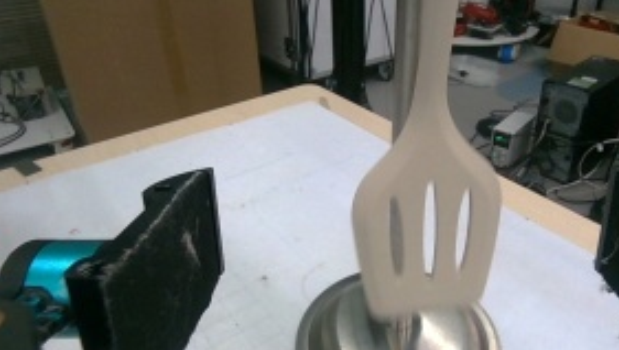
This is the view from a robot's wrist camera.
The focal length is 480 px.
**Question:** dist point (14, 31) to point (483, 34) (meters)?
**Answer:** approximately 2.5 metres

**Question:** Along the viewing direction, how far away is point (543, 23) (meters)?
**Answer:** approximately 2.8 metres

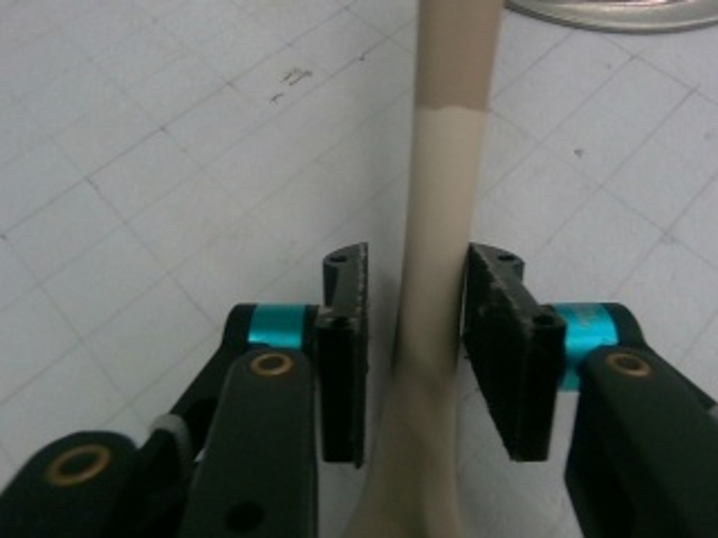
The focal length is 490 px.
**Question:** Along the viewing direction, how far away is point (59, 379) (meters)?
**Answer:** approximately 0.1 metres

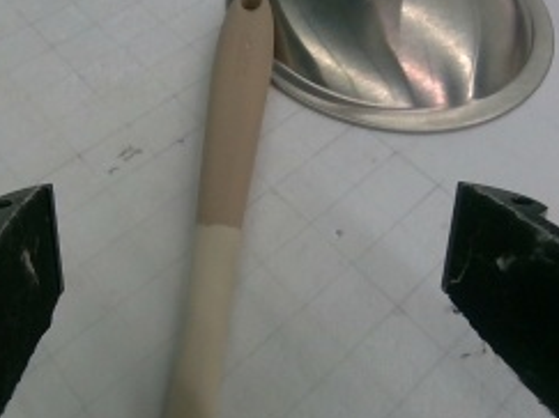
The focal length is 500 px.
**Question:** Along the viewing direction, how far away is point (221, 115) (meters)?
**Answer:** approximately 0.2 metres

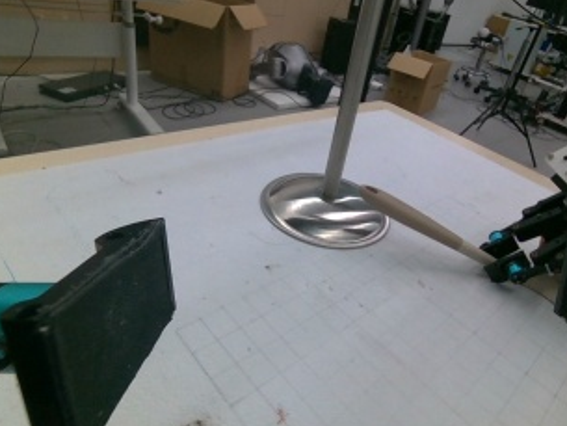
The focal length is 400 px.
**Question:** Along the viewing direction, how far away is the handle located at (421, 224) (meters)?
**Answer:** approximately 0.4 metres

